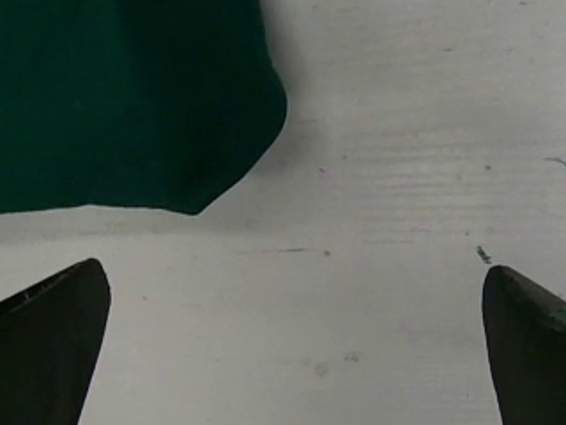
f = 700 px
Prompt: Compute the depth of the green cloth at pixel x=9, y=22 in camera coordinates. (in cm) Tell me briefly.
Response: The green cloth sits about 20.7 cm away.

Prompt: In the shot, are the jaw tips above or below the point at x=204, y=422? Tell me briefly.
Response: The jaw tips appear above the point at x=204, y=422 in the shot.

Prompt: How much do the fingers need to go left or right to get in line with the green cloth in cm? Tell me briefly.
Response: 8.9 cm left, approximately.

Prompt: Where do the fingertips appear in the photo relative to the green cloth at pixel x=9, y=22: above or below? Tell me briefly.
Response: The fingertips appear below the green cloth at pixel x=9, y=22 in the photo.

